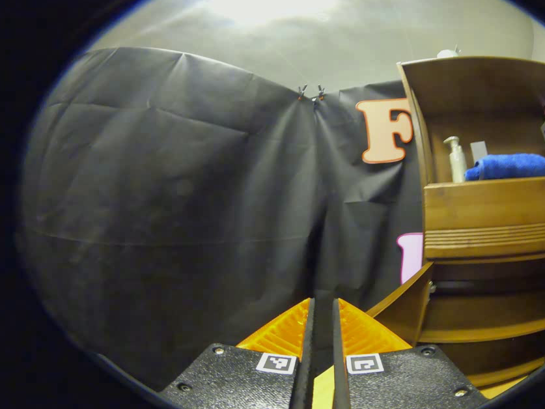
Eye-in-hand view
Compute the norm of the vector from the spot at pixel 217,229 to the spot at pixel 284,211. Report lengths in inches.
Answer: Approx. 8.0 inches
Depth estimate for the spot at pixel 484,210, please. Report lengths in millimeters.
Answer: Approx. 192 millimeters
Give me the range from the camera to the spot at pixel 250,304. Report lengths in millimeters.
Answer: Approx. 501 millimeters
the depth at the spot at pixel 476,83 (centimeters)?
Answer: Approx. 26.4 centimeters
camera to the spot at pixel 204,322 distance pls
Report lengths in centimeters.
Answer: Approx. 43.0 centimeters
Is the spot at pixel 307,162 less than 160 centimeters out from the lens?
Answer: Yes
